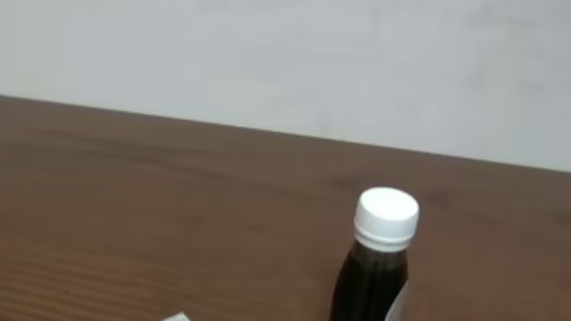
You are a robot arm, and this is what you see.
Question: depth from camera for the bottle at pixel [377, 295]
In mm, please. Answer in a sentence.
Answer: The range from the camera to the bottle at pixel [377, 295] is 285 millimetres.

Question: Is pixel [325, 268] less than 200 millimetres out from the lens?
Answer: No

Question: Tell me the distance from the camera to pixel [212, 320]. In mm, please. Answer in a sentence.
Answer: Seen from the camera, pixel [212, 320] lies at a depth of 352 millimetres.

Question: Find the distance between the bottle at pixel [377, 295] and pixel [325, 268]. In mm, please. Answer in a sentence.
Answer: Pixel [325, 268] lies at a distance from the bottle at pixel [377, 295] of about 132 millimetres.

Question: What's the z-distance of pixel [193, 111] from the camera in mm? Answer in a sentence.
Answer: From where the picture was taken, pixel [193, 111] is about 635 millimetres away.

Question: pixel [354, 302] or pixel [330, 68] nearer to camera
Answer in a sentence.
Answer: Weighing pixel [354, 302] against pixel [330, 68] for camera distance, the nearer is pixel [354, 302].

Question: How far away from the viewer does pixel [233, 0] sit in mm? Answer in a sentence.
Answer: Pixel [233, 0] sits 578 millimetres from the camera.

